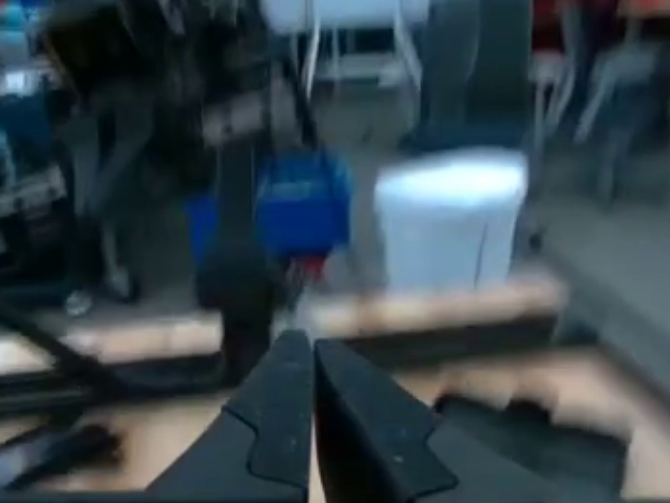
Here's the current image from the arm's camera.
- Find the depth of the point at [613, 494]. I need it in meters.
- Approximately 0.49 m.
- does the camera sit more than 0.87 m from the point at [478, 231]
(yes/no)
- Yes.
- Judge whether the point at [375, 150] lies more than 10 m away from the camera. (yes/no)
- No.
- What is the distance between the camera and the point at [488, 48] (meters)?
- Approximately 2.86 m.
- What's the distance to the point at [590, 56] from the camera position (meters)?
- Approximately 3.66 m.
